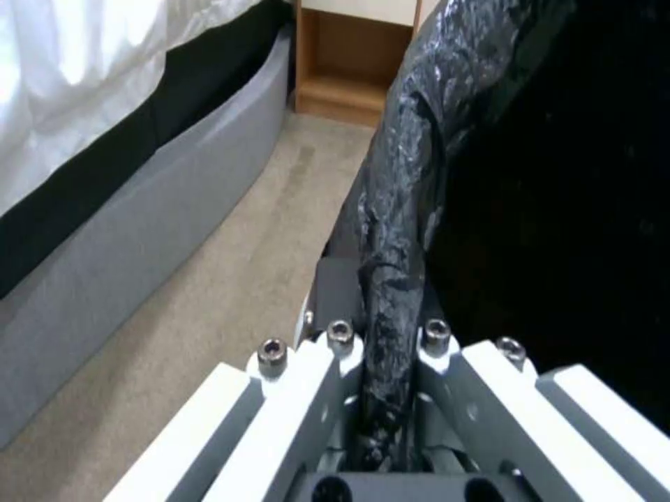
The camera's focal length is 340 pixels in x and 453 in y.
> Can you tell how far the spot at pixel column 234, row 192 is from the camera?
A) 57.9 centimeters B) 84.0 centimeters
B) 84.0 centimeters
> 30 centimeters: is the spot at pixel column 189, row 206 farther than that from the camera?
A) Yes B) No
A) Yes
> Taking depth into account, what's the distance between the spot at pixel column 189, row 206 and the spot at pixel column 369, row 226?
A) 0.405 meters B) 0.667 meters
B) 0.667 meters
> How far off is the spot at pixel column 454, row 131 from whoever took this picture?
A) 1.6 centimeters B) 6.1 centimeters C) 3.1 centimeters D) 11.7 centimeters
D) 11.7 centimeters
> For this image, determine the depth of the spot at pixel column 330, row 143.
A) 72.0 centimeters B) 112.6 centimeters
B) 112.6 centimeters
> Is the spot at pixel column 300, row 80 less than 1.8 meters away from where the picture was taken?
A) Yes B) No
A) Yes
